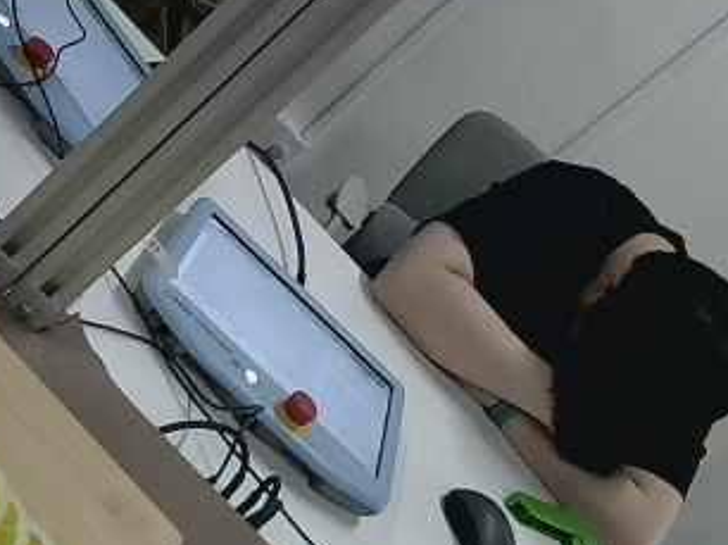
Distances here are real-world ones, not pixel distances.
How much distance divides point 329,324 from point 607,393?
0.369 meters

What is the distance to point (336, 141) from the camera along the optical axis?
101.91 inches

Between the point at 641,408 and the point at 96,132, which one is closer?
the point at 96,132

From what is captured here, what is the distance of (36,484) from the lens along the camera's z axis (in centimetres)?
54.6

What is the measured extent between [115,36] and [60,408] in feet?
2.189

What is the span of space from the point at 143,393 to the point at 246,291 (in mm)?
198

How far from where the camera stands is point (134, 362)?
2.901ft

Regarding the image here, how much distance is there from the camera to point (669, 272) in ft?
4.209

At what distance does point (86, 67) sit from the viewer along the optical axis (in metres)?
1.070

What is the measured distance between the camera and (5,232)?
618 millimetres

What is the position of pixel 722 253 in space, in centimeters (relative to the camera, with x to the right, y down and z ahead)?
(80.6, -4.5, 252.4)

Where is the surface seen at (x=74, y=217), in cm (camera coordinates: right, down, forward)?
(-16.1, -3.0, 60.5)

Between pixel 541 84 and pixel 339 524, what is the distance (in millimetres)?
1674

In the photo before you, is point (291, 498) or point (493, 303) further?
point (493, 303)

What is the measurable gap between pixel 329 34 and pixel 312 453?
484 millimetres

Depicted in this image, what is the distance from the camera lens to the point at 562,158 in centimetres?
250.0

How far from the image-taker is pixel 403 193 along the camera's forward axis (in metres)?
1.934

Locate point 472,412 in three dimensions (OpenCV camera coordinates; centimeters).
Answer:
(12.9, 16.7, 134.4)

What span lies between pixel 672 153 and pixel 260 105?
2.036 m

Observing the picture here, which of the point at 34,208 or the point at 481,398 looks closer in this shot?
the point at 34,208

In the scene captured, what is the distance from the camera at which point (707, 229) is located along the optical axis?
2.510 metres

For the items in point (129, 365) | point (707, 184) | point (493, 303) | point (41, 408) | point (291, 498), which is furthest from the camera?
point (707, 184)

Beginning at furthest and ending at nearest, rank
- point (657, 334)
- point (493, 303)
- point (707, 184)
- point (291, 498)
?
1. point (707, 184)
2. point (493, 303)
3. point (657, 334)
4. point (291, 498)
